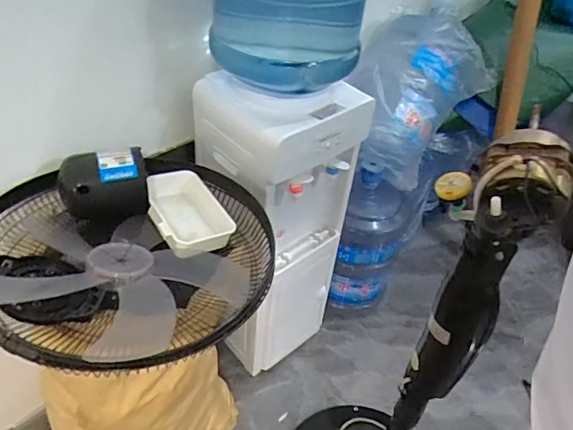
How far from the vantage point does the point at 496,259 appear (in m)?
0.528

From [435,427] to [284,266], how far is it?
63.3cm

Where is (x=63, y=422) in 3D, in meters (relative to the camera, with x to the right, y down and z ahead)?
(-0.386, 0.357, 0.833)

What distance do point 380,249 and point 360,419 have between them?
0.423m

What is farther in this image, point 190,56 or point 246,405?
point 246,405

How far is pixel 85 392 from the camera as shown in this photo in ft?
2.422

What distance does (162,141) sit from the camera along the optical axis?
1.055 m

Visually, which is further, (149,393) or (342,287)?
(342,287)

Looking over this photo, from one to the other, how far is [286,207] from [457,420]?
76.1 cm

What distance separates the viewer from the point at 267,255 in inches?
30.27

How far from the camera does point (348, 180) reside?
1.017 metres

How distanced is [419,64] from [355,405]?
86.3cm

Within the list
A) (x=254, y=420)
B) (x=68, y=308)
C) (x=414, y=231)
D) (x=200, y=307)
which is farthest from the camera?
(x=414, y=231)

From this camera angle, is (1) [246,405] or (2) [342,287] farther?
(2) [342,287]

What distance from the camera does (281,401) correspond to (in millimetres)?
1249

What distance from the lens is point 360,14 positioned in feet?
2.599

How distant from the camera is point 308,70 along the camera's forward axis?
73.1cm

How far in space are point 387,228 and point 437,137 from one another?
41.8cm

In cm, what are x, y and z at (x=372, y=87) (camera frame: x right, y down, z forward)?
(21.7, -32.1, 119.4)

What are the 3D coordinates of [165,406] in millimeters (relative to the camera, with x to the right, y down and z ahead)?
(-199, 315, 797)

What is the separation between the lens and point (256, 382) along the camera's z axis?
127.7cm

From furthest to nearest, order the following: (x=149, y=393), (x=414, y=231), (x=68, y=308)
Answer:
(x=414, y=231) > (x=149, y=393) > (x=68, y=308)

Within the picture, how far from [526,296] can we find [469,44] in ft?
2.796
